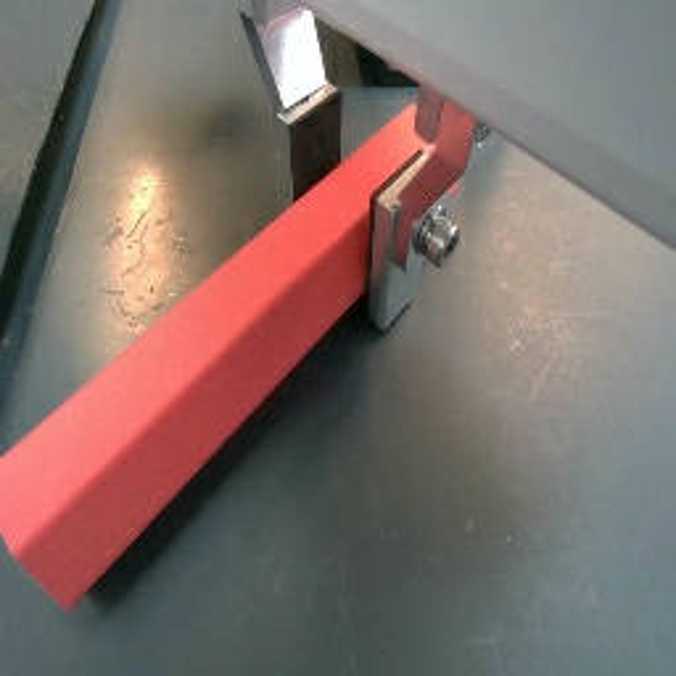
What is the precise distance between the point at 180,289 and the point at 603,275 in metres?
0.157

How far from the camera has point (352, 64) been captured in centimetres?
21.2

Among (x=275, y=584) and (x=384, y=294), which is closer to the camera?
(x=275, y=584)

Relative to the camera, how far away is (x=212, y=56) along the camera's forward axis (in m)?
0.211

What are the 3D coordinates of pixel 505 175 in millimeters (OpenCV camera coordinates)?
(76, -53, 178)

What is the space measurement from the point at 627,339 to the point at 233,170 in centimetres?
15.7

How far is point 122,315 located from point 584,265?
6.71 inches

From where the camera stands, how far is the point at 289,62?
12.2 centimetres

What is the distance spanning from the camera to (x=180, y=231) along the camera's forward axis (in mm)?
158

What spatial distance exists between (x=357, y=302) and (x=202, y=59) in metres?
0.139

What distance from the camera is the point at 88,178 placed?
0.169m

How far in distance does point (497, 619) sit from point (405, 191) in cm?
8.6

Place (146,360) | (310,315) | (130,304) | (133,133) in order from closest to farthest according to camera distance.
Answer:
1. (146,360)
2. (310,315)
3. (130,304)
4. (133,133)

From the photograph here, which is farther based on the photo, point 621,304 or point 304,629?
point 621,304

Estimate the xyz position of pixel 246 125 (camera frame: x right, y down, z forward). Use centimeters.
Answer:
(-3.8, -7.3, 18.7)

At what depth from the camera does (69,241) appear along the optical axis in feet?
0.505

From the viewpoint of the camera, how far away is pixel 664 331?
144 millimetres

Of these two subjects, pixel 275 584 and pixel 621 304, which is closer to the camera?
pixel 275 584

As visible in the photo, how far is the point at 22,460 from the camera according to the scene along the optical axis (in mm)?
87

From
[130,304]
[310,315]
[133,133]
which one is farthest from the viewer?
[133,133]

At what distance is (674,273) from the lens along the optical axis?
0.514 ft

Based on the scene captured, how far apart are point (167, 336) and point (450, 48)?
0.078 meters

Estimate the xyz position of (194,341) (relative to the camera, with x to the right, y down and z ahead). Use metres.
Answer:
(-0.033, 0.001, 0.101)
